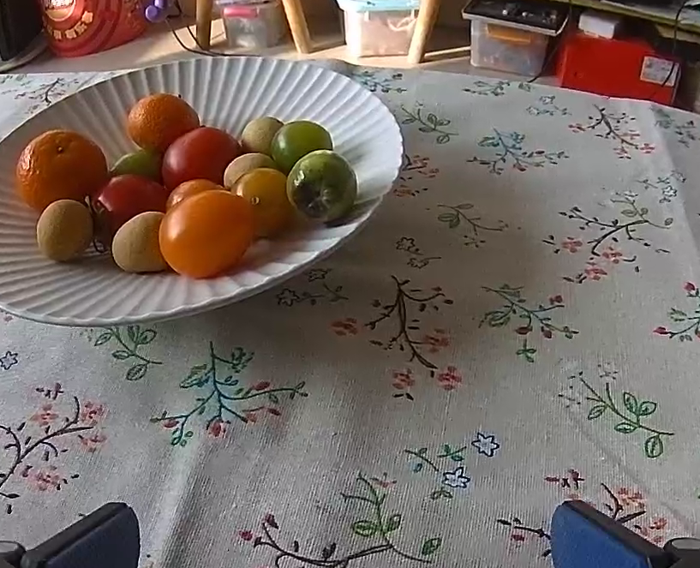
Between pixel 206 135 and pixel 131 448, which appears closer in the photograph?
pixel 131 448

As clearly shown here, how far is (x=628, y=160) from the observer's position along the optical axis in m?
0.34

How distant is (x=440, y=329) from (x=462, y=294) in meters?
0.02

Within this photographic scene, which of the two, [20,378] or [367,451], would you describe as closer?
[367,451]

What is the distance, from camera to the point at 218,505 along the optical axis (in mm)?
195

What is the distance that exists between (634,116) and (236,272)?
0.928ft

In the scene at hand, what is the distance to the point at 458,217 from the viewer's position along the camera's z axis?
0.989ft

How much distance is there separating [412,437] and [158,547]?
0.09m

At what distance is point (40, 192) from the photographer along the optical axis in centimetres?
25.8

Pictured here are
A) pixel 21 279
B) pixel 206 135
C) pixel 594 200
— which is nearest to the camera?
pixel 21 279

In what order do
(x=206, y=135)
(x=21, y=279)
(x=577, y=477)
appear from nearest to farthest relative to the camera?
(x=577, y=477), (x=21, y=279), (x=206, y=135)

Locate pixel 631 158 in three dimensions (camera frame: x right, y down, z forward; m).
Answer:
(0.162, -0.076, 0.341)

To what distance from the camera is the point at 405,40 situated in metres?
1.18

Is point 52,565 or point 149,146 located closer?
point 52,565

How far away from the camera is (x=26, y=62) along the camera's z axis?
1302mm

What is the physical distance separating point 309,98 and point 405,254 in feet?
0.34

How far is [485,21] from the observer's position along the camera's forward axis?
108.4 cm

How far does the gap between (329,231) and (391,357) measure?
5.3 centimetres

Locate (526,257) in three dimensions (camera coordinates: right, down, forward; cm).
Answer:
(7.9, -1.3, 28.0)

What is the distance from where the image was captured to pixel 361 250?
285 millimetres

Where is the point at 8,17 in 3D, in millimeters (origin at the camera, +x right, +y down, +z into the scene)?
(-761, -628, 1211)

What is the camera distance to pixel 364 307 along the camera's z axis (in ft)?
0.84

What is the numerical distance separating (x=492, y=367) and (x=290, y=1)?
1103 mm
